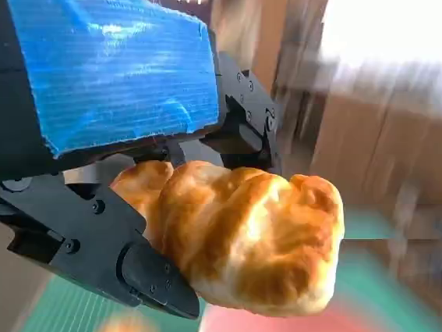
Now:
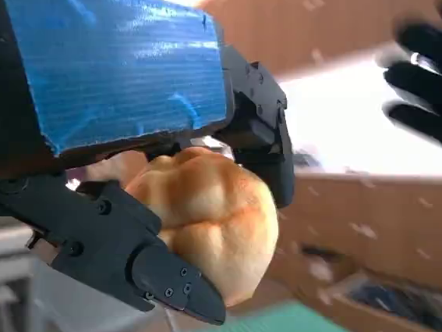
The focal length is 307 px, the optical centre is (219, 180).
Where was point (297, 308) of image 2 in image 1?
[358, 262]
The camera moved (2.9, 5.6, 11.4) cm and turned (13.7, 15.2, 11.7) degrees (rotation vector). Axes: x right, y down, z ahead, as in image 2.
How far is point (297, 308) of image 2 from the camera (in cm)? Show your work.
Same point in image 1: (358, 262)
Lens distortion: small
With the camera's turn undone = (358, 262) rotated by (-13.7, -15.2, -11.7) degrees = (297, 313)
Shift in y = 313 − 308 = 5 px, too small to triangulate
Depth by eye ≈ 49.6 cm
